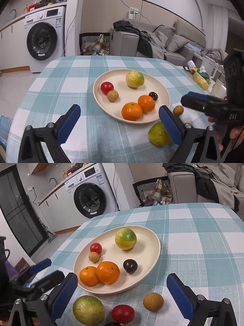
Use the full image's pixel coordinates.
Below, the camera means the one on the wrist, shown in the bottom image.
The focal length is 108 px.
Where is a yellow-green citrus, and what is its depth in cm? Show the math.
Position in the image: (126, 238)
Endpoints: (117, 231), (133, 247)
Span in pixels = sqrt((133 - 117)^2 + (247 - 231)^2) = 23 px
Physical span ≈ 4.8 cm
Depth = focal length * physical span / span in pixels = 108 * 4.8 / 23 = 22.5 cm
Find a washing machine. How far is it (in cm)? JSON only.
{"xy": [88, 199], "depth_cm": 142.4}
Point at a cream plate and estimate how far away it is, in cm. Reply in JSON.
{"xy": [154, 249], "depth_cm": 20.9}
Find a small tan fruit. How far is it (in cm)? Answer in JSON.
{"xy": [94, 256], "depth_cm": 24.1}
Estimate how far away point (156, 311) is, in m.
0.120
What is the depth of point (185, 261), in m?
0.173
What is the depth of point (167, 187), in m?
1.322
